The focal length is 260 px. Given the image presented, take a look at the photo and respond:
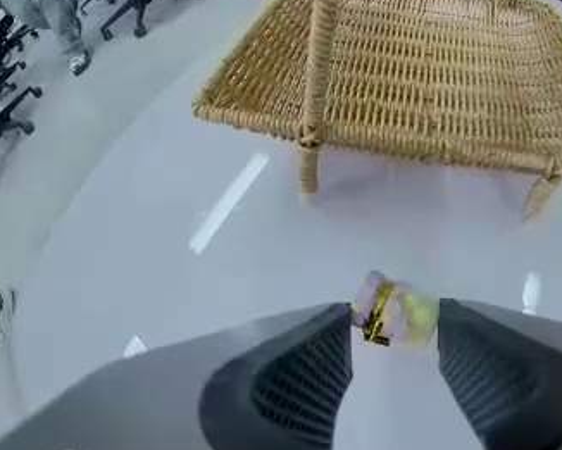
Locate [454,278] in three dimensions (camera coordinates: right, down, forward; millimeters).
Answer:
(102, 38, 137)

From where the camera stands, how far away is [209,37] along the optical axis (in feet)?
3.404

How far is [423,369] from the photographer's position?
128mm

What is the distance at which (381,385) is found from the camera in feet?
0.439

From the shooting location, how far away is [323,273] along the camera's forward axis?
0.164 m

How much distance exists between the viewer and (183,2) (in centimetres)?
128.4

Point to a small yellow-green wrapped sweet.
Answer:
(397, 312)

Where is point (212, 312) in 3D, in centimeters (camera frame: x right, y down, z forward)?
(-4.5, 5.7, 18.0)

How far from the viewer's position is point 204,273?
0.619 ft

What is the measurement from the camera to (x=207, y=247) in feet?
0.634

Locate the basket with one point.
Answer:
(419, 62)

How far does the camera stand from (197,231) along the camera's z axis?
7.85 inches
